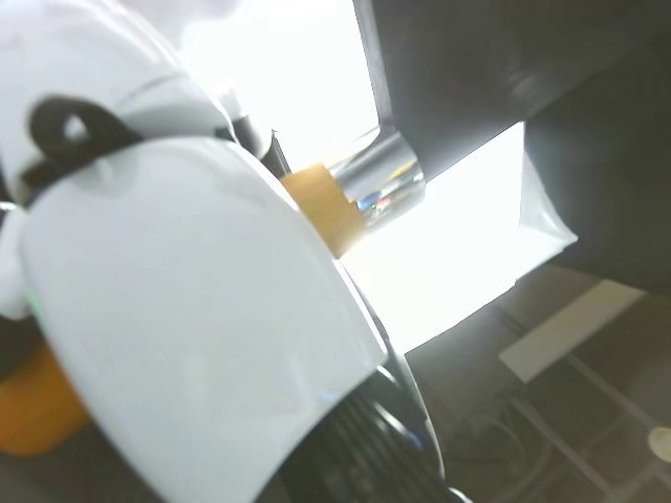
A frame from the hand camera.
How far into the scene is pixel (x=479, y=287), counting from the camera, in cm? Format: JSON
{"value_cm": 69.4}
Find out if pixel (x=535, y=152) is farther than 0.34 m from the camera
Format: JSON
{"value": true}
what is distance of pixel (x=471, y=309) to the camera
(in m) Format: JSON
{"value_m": 0.732}
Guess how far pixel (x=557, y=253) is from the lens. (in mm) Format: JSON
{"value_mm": 701}
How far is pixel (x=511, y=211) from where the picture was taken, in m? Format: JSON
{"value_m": 0.599}
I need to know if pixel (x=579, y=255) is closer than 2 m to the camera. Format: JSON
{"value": true}
